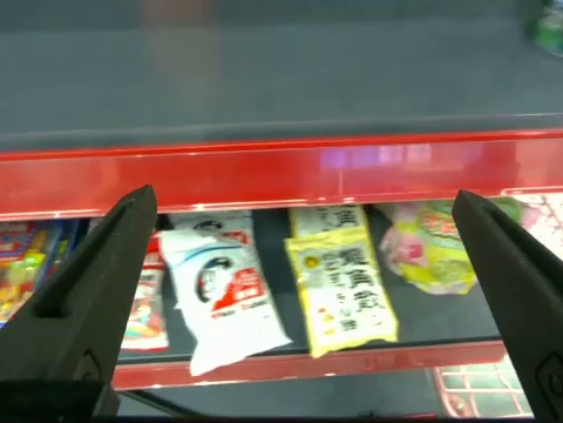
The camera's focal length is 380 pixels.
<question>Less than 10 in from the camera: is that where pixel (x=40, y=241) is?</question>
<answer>Nope.</answer>
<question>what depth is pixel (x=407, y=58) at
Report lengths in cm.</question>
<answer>I'd say 23.8 cm.</answer>
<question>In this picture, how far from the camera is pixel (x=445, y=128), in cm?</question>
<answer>That's 20.8 cm.</answer>
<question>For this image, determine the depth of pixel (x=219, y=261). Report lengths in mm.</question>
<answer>Estimated at 528 mm.</answer>
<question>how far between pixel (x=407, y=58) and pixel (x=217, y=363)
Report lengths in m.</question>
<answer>My estimate is 0.411 m.</answer>
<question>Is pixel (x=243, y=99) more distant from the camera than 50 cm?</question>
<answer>Nope.</answer>
